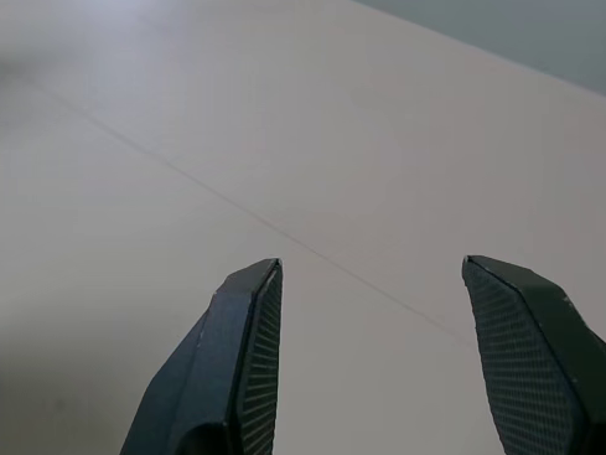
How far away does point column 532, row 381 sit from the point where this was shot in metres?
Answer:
0.070m.
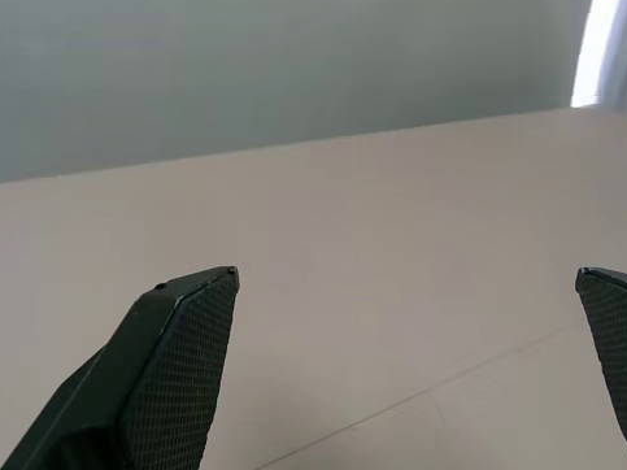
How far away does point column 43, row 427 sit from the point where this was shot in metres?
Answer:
0.060m.
